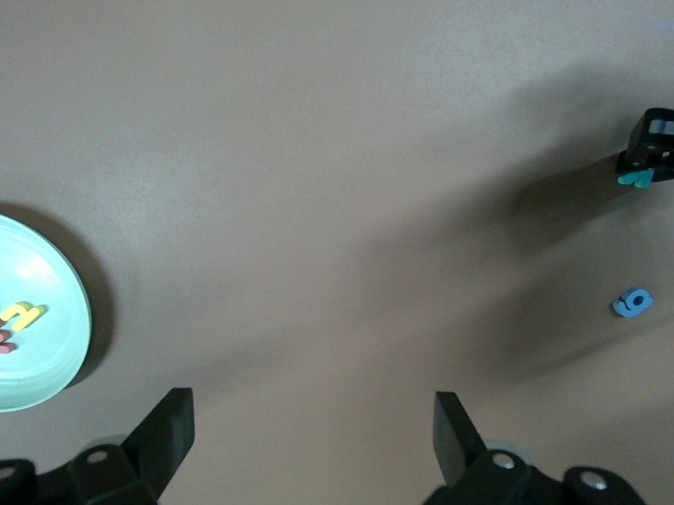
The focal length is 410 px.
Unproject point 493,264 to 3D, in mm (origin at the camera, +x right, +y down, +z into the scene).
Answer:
(152, 8, 403)

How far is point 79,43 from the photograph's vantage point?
349mm

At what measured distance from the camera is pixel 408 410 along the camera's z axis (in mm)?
435

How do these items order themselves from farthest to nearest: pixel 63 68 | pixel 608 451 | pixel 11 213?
pixel 608 451 > pixel 11 213 > pixel 63 68

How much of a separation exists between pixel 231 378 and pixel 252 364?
27 millimetres

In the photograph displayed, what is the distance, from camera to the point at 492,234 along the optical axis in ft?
1.30

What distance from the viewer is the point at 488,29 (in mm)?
357

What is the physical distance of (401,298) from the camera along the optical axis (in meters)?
0.41

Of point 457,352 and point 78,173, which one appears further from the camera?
point 457,352

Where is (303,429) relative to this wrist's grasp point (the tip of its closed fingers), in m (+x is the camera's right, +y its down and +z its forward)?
(-0.029, 0.123, 0.271)

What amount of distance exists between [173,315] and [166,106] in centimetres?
19.7

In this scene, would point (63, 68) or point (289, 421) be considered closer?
point (63, 68)

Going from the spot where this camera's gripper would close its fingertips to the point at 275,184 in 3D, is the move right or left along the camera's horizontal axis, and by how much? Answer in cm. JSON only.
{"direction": "left", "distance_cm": 5.0}

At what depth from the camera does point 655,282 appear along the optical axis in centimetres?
41.2

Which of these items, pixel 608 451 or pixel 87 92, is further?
pixel 608 451

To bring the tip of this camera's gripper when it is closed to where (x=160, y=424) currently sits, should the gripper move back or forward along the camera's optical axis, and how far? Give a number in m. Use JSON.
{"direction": "back", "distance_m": 0.042}

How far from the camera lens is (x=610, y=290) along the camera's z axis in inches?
16.25

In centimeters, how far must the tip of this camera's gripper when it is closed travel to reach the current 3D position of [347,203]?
24.9

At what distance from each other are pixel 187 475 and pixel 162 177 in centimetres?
32.0

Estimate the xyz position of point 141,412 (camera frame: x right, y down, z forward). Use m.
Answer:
(-0.209, 0.164, 0.426)

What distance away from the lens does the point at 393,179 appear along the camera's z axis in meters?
0.38

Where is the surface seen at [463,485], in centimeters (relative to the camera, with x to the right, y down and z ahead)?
(2.8, 5.1, 9.1)

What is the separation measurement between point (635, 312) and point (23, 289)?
1.984 feet

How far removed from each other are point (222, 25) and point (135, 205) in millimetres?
179

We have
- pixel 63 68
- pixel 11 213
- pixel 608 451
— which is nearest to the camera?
pixel 63 68

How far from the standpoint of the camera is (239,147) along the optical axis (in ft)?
1.22

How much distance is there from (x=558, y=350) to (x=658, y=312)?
0.358ft
